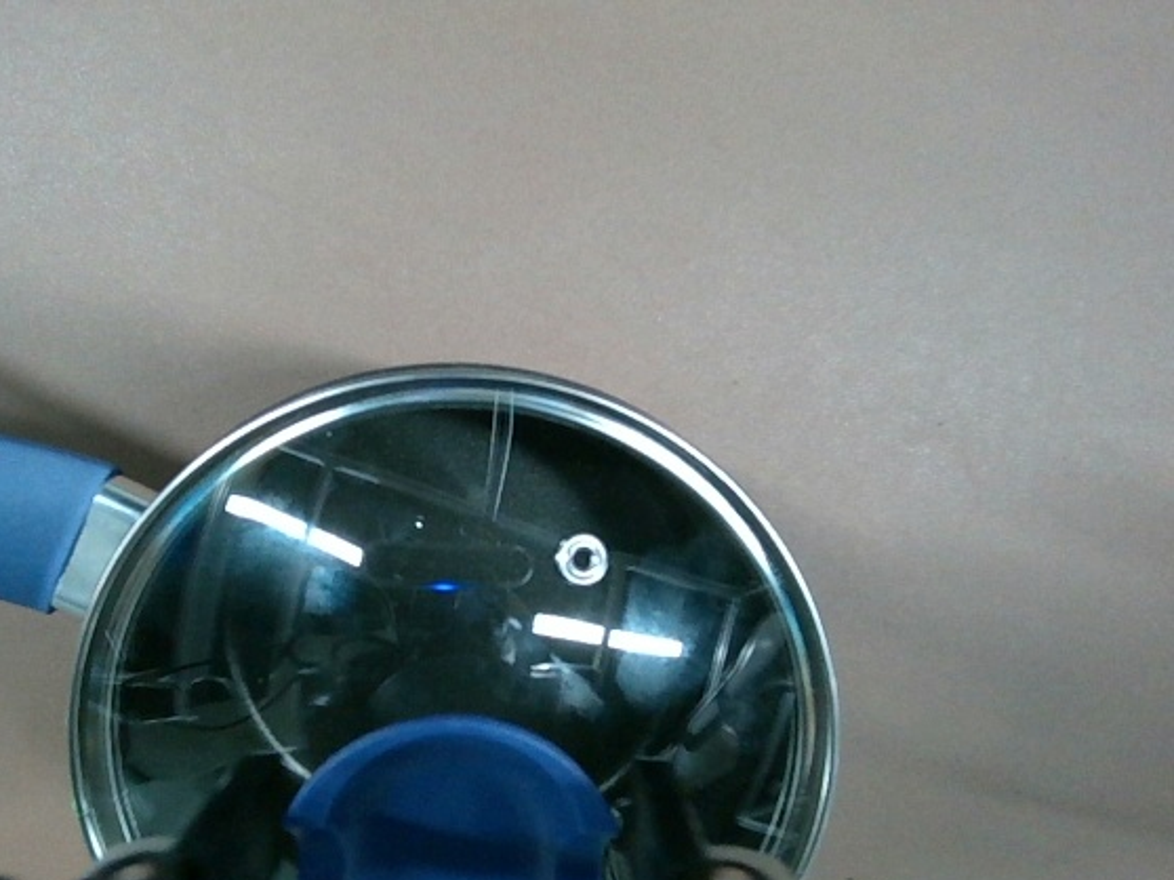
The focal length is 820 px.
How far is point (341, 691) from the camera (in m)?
0.18
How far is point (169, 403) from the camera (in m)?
0.25
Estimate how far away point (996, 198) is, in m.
0.25
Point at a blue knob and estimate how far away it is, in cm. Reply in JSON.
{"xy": [451, 841], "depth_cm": 14.2}
